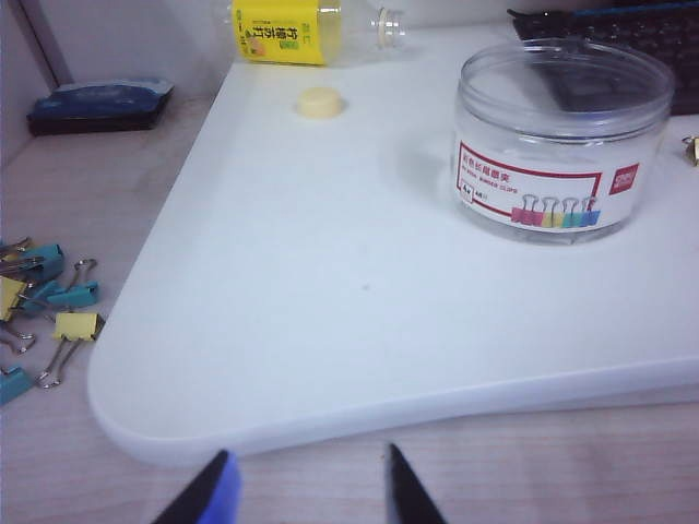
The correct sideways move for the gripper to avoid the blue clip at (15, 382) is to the right.
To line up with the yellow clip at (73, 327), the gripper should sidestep left.
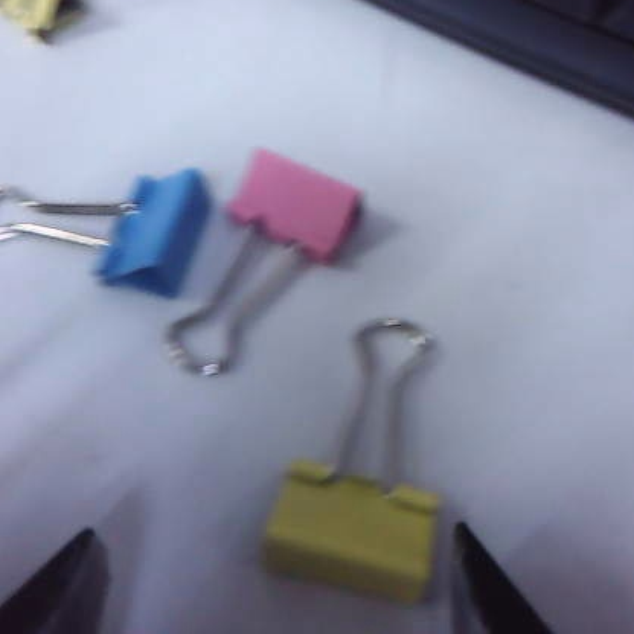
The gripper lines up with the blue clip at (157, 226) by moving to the left.
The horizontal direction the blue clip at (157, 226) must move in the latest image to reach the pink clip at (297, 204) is right.
